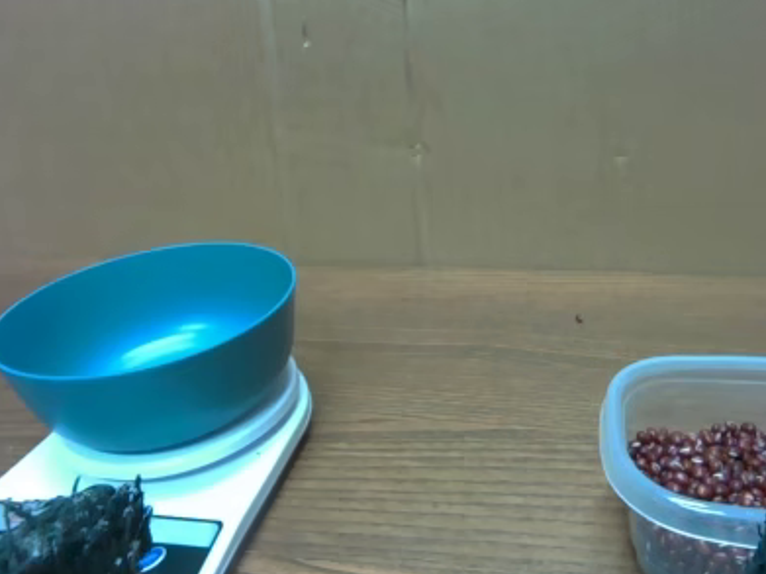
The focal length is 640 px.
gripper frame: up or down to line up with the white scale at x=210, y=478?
In the gripper's frame, the vertical direction toward the white scale at x=210, y=478 is down.

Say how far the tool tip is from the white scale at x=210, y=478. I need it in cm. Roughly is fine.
Roughly 29 cm.

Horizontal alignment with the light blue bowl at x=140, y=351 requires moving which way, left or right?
For the light blue bowl at x=140, y=351, it's left.

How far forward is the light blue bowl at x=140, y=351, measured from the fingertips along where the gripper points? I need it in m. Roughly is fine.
Estimated 0.30 m.

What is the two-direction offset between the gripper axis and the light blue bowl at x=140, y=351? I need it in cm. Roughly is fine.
The gripper should go 22 cm to the left and 15 cm down.

